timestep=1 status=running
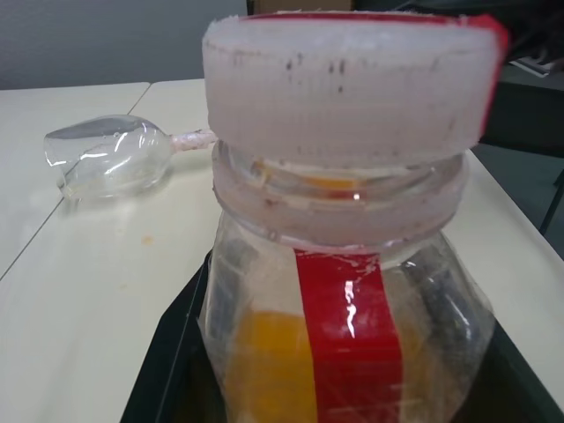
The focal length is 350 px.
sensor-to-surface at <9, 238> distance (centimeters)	29.5
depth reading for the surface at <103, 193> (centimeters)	32.9
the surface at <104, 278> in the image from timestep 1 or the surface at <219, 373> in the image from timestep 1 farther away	surface at <104, 278> in the image from timestep 1
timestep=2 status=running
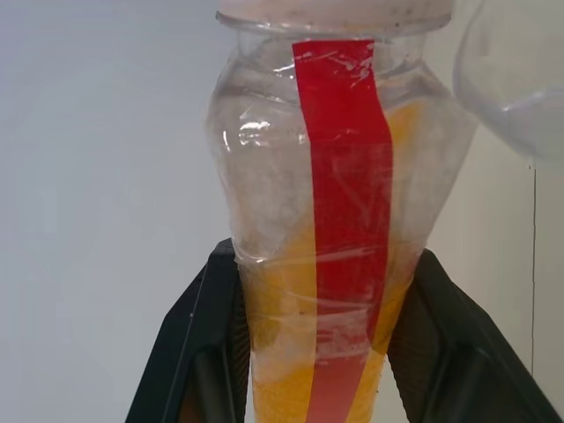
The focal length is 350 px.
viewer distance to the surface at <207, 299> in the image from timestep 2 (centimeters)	6.4
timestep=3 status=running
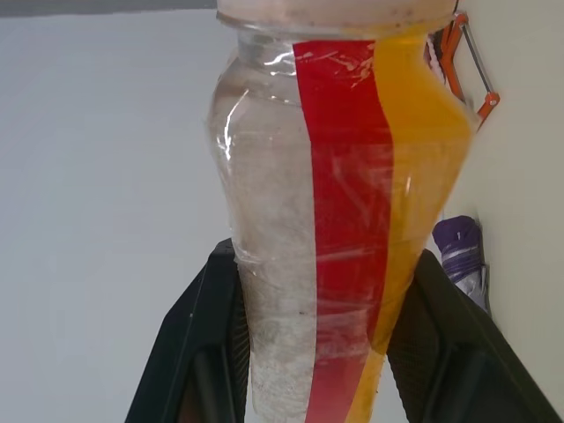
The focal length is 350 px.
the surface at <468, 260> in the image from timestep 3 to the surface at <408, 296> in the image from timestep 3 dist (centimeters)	43.0
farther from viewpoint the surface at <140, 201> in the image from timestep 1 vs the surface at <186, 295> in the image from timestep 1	surface at <140, 201> in the image from timestep 1
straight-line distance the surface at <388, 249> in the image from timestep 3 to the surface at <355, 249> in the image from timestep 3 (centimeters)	0.6
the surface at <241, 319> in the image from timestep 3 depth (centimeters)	7.0
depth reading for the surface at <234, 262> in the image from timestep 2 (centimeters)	7.1
